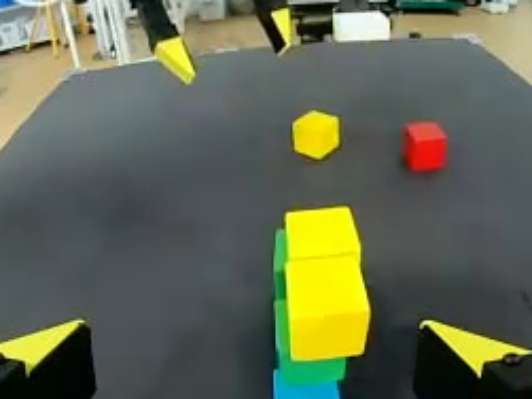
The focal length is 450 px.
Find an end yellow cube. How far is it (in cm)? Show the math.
Location: (314, 230)
Edge pixels: (285, 234), (357, 232)
Apparent span = √((357 - 285)² + (234 - 232)²) = 72 px
Actual span ≈ 3.1 cm
Depth = focal length · actual span / apparent span = 450 · 3.1 / 72 = 19.4 cm
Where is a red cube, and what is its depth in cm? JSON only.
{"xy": [422, 139], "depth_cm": 36.8}
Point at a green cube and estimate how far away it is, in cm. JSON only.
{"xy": [295, 372], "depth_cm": 18.6}
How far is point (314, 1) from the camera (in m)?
3.502
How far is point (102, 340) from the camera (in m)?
0.252
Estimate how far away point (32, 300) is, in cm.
28.2
